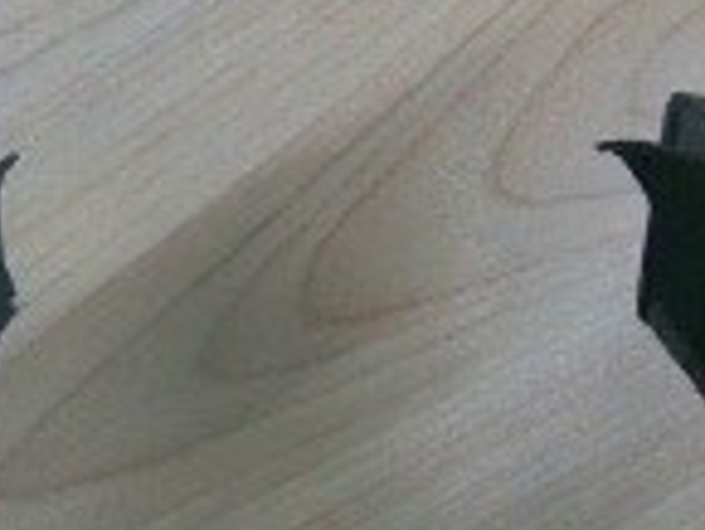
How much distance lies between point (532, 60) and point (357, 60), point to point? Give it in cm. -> 2.4 cm
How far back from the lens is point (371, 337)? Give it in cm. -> 14.6 cm
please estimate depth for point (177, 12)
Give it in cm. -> 13.9 cm
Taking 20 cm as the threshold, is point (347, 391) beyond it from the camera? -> No
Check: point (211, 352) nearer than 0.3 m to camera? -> Yes
